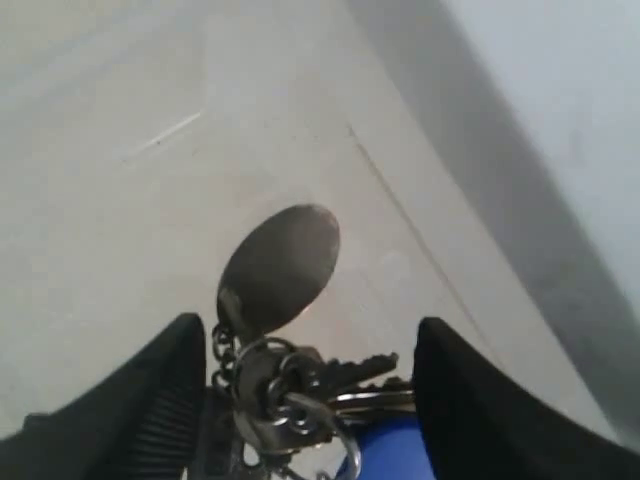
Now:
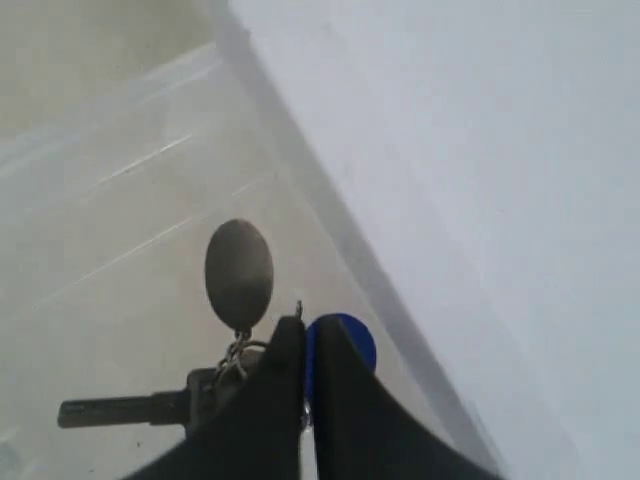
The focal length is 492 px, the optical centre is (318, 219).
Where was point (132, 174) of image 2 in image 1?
[163, 145]
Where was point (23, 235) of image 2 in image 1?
[47, 223]
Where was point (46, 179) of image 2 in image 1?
[67, 157]
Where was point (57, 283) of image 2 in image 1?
[90, 275]
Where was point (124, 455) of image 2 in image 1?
hidden
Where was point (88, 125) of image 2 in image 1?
[109, 90]
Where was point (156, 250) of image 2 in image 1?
[197, 232]
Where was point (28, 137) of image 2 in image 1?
[42, 109]
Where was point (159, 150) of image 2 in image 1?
[192, 115]
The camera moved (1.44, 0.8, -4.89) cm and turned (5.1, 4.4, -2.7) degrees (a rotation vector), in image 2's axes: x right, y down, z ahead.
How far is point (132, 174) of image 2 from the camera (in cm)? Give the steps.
Same point in image 1: (163, 145)
Lens distortion: small
With the camera's turn undone = (163, 145) rotated by (-5.1, -4.4, 2.7) degrees = (125, 180)
Disparity in x = 125 − 132 = -7 px, too small to triangulate
Depth ≈ 32.0 cm
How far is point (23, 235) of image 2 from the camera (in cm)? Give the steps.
Same point in image 1: (47, 223)
Lens distortion: small
With the camera's turn undone = (47, 223) rotated by (-5.1, -4.4, 2.7) degrees = (-7, 254)
Disparity in x = -7 − 23 = -30 px
Pixels from centre = -7 − 318 = -325 px
Depth = (focal length × move right − pixels from centre × move ahead) / disparity = (492 × 1.44 − (-325) × (-4.89)) / (-30) = (708.48 − 1589.25) / (-30) = -880.77 / (-30) = 29.4 cm
